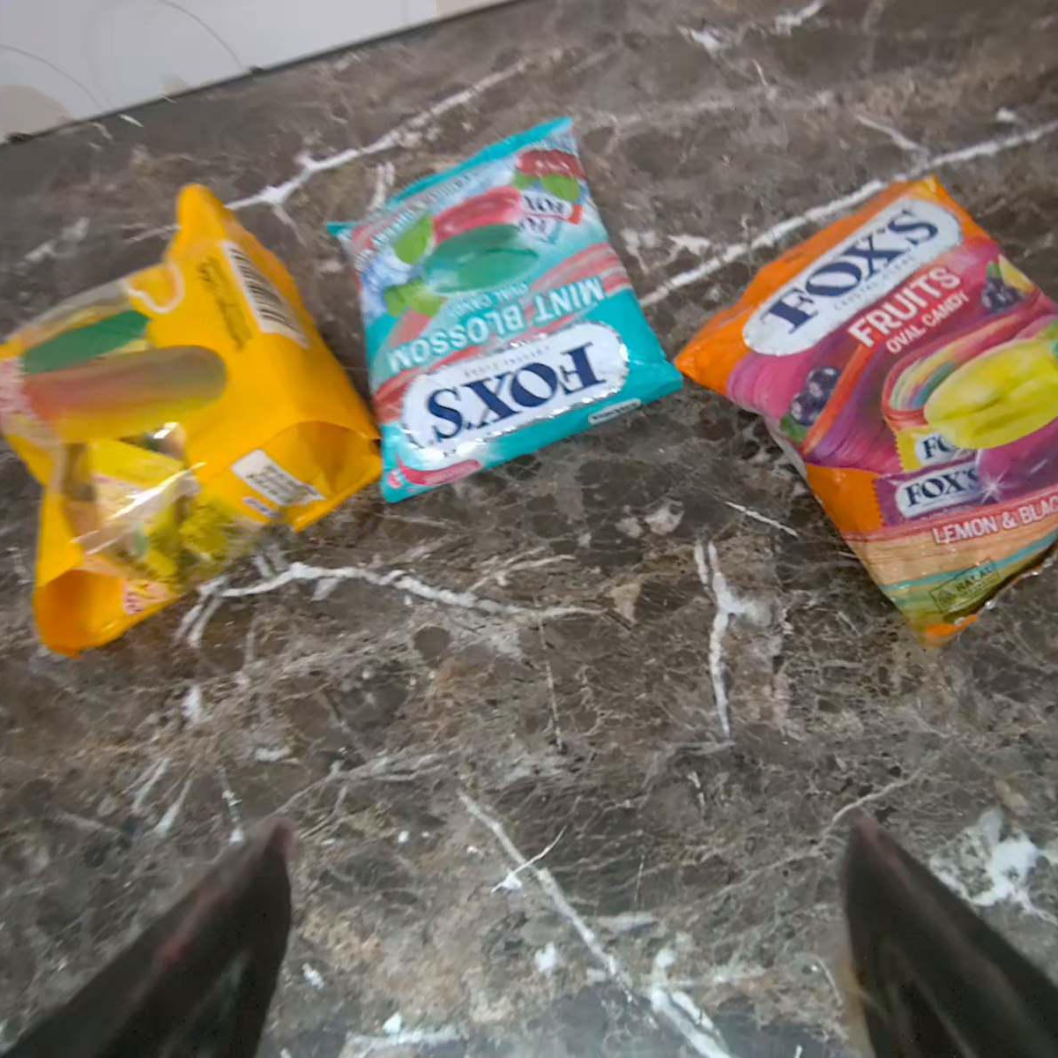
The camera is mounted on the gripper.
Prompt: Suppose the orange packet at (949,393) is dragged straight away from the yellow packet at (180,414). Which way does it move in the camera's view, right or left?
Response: right

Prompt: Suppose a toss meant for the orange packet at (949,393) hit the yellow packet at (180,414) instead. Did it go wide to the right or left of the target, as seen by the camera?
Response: left

